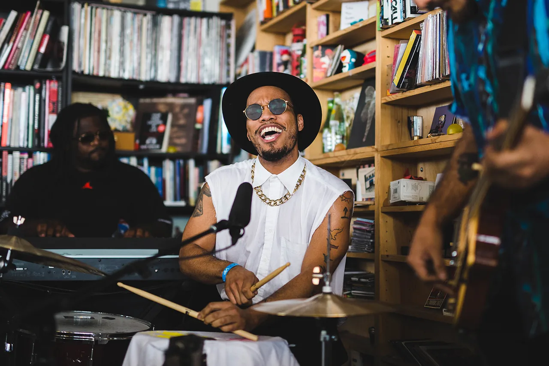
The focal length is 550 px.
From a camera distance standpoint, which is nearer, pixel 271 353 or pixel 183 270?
pixel 271 353

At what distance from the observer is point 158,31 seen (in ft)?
12.8

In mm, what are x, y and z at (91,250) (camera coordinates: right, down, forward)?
(-790, 290, 2357)

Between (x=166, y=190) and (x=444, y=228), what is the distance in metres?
2.92

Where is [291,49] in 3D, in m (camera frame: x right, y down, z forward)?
(0.11, -0.88, 3.60)

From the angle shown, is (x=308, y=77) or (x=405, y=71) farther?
(x=308, y=77)

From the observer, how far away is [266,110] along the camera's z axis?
230 cm

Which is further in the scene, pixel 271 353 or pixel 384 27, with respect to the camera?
pixel 384 27

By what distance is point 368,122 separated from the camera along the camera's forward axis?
3027 mm

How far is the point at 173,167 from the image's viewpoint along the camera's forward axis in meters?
3.92

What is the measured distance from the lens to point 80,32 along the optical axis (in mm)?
3672

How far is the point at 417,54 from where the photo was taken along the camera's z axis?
255 cm

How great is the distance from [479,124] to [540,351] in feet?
1.57

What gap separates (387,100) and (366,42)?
26.6 inches

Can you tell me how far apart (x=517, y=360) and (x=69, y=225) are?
2.74 meters

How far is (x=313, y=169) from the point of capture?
91.4 inches

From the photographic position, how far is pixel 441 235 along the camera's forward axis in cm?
117

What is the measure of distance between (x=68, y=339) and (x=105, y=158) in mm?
1850

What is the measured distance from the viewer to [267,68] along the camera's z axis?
383 centimetres

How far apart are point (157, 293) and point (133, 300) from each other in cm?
15

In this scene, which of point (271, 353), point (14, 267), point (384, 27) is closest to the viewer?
point (271, 353)

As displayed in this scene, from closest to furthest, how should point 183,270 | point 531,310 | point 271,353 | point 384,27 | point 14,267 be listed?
point 531,310 → point 271,353 → point 14,267 → point 183,270 → point 384,27

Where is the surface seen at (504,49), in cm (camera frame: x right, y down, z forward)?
(44, -25, 104)
